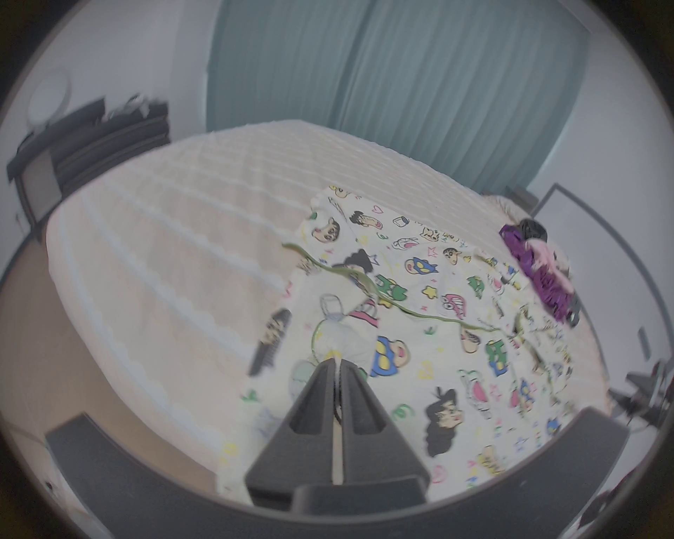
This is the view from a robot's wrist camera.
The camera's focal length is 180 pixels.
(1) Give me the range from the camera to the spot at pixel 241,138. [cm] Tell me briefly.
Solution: Depth: 53.0 centimeters.
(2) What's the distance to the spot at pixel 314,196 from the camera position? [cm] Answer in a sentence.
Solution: I'd estimate 33.6 centimeters.
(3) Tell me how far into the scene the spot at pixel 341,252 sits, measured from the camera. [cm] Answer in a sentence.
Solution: It's about 23.1 centimeters away.
